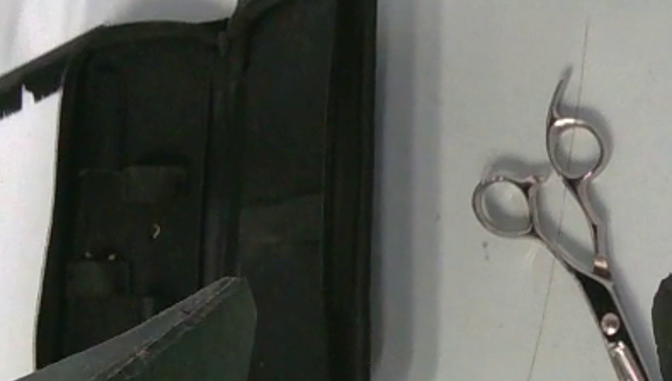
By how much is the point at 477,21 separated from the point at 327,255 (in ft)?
0.389

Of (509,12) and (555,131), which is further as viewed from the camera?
(509,12)

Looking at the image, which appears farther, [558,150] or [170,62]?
[170,62]

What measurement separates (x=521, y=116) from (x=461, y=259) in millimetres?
64

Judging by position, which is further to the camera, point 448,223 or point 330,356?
point 448,223

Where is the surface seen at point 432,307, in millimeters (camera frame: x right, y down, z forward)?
(41, 49, 304)

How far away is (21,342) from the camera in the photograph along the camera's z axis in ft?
1.494

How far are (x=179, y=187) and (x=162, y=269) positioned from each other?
0.042 m

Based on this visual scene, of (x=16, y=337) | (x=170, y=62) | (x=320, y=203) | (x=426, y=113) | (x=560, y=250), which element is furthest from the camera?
(x=16, y=337)

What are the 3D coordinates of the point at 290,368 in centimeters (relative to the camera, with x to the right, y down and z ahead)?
(-1.8, 7.5, 31.3)

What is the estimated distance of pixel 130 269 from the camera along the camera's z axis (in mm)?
391

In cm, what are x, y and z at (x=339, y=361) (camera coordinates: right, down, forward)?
(0.2, 6.5, 27.8)

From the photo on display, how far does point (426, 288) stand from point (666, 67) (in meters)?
0.131

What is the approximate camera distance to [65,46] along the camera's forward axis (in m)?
0.465

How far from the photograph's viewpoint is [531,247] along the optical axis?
28.1 centimetres

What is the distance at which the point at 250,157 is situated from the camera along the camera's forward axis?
35.5 centimetres

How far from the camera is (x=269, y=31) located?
346 mm

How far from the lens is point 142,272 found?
1.277 feet

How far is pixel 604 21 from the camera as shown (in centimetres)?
27.6

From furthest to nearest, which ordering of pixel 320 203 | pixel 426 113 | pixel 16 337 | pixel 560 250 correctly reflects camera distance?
pixel 16 337, pixel 426 113, pixel 320 203, pixel 560 250

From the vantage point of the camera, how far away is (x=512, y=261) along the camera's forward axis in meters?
0.286

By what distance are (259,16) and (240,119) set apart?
0.164 feet

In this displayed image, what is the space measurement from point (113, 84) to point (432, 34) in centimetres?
18.4
